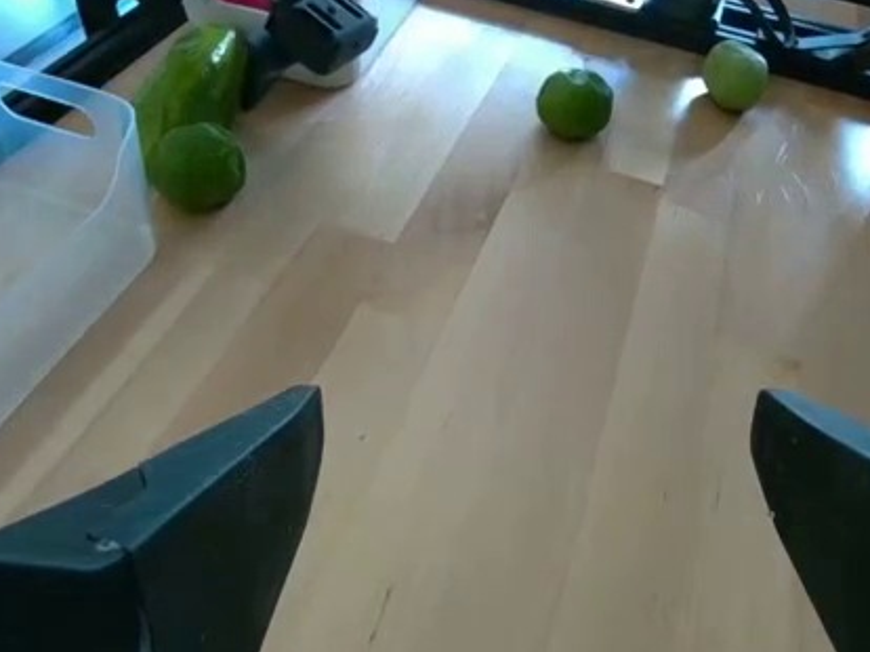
Within the frame, could more equal-width items be lined up side by side to the right of the green fruit near (576, 97) than to its left?
no
If you ran np.flipud on the photo, which side would the green fruit near (576, 97) appear on, right or left?
right
